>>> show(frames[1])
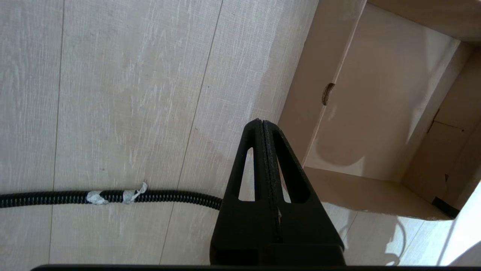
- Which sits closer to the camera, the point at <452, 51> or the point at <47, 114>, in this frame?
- The point at <47, 114> is closer to the camera.
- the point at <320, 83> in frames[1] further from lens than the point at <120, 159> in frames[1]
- no
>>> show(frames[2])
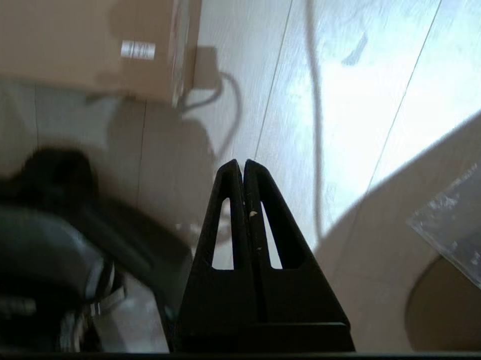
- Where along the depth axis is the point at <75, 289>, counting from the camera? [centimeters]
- The point at <75, 289> sits about 38.5 centimeters away.
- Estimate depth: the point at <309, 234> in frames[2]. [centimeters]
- Around 61.1 centimeters.
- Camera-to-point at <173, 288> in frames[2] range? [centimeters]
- I'd say 42.3 centimeters.
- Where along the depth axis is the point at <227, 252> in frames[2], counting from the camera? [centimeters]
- Somewhere near 63.3 centimeters.
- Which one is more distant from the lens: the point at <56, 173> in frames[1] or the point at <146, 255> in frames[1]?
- Farther: the point at <146, 255> in frames[1]
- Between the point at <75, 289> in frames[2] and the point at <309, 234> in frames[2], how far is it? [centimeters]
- Straight line: 40.3 centimeters.
